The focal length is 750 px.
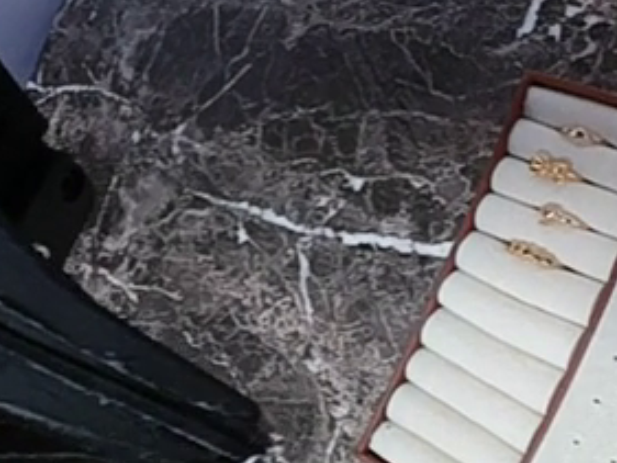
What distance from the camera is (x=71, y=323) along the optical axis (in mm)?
101

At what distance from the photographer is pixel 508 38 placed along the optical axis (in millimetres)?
295

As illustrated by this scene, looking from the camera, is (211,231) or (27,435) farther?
(211,231)

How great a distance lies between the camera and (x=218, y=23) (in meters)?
0.425

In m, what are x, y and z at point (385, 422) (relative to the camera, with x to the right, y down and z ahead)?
(0.029, 0.071, 0.275)

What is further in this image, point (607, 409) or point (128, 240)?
point (128, 240)

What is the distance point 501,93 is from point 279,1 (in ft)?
0.506

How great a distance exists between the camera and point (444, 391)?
26.1 cm

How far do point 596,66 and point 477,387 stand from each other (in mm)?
126

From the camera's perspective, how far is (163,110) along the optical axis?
0.441 metres

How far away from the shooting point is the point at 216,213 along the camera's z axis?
1.283 feet

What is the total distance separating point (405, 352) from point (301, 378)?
72 mm

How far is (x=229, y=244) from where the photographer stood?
0.378m

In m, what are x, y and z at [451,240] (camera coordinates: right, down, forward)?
(0.056, 0.004, 0.296)

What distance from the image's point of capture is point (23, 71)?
62.2cm

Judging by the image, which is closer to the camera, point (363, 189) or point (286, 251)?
point (363, 189)

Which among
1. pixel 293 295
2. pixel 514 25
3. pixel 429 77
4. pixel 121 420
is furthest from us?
pixel 293 295

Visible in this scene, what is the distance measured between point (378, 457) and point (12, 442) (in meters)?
0.172

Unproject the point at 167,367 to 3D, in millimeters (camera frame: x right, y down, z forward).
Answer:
(-19, 19, 101)

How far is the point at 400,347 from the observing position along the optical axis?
0.985ft

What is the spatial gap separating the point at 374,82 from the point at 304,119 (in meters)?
0.043

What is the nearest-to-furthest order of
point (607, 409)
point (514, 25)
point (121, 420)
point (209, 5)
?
1. point (121, 420)
2. point (607, 409)
3. point (514, 25)
4. point (209, 5)
